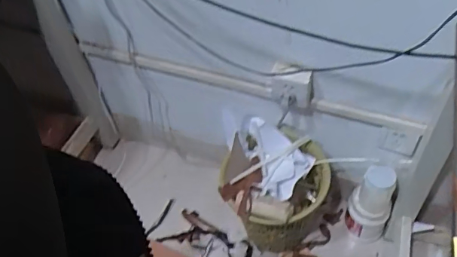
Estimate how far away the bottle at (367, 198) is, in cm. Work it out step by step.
Opposite edges: (379, 165), (362, 241)
Actual size ~ 20.2 cm
Size in the image = sqrt((379 - 362)**2 + (241 - 165)**2) = 78 px
Focal length ~ 430 px
Distance = focal length * actual size / size in the image = 430 * 20.2 / 78 = 111.4 cm
